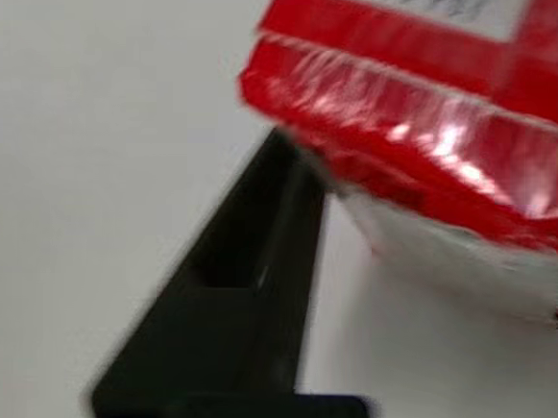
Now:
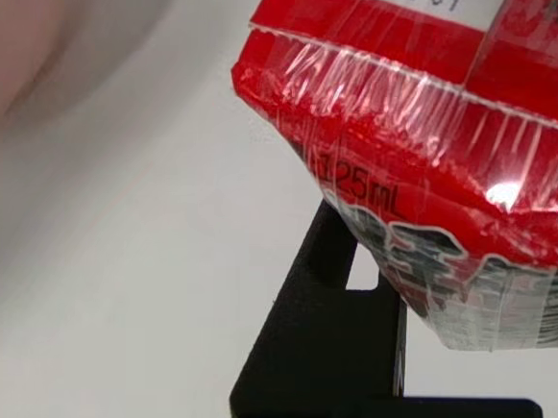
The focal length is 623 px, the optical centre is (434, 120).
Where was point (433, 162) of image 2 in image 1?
moved
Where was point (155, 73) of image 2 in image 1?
out of view
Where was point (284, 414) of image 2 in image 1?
on the gripper
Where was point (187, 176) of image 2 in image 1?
out of view
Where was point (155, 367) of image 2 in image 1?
out of view
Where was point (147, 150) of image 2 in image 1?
out of view
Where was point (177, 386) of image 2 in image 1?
out of view
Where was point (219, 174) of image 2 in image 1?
out of view
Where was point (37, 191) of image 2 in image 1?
out of view
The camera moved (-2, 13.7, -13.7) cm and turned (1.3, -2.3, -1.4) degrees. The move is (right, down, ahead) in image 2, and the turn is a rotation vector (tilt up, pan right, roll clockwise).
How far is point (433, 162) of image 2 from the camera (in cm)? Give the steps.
In image 1: it moved, so can't triangulate
Depth by eye ≈ 6.7 cm
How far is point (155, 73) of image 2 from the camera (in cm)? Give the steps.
In image 1: out of view, so can't triangulate
Depth by eye ≈ 27.4 cm
